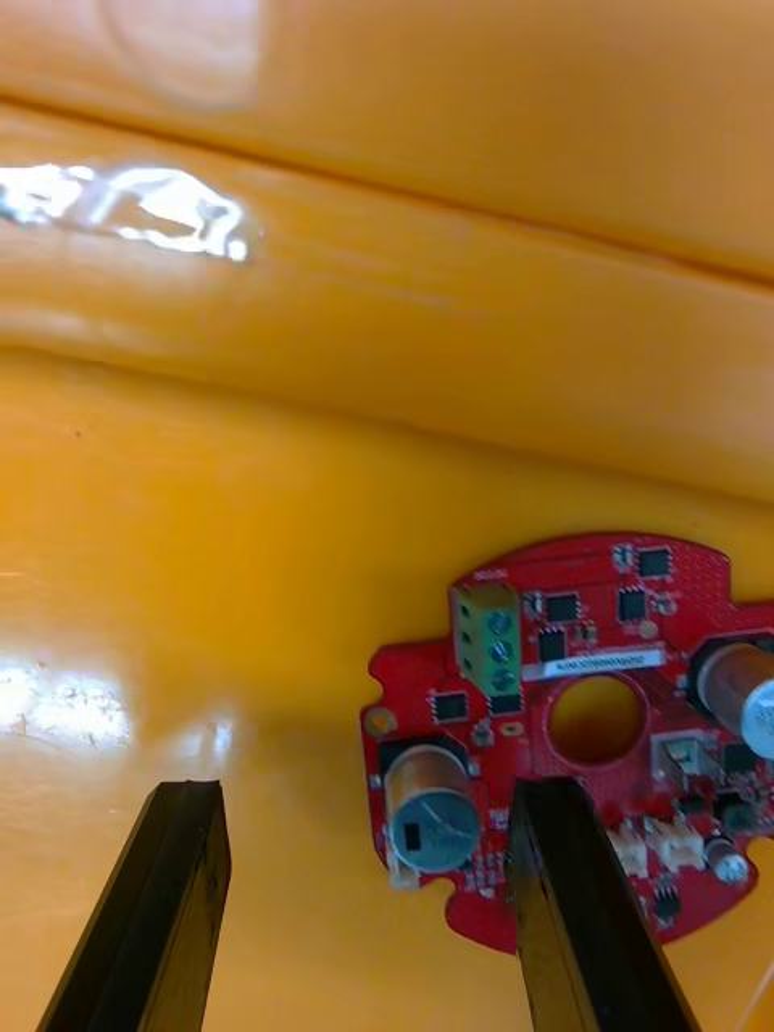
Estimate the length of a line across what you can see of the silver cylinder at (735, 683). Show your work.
Physical size: about 1.7 cm
Edge pixels: (735, 644), (735, 734)
Apparent size = 734 - 644 = 90 px
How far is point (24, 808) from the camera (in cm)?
13.3
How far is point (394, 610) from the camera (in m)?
0.121
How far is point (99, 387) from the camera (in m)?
0.106
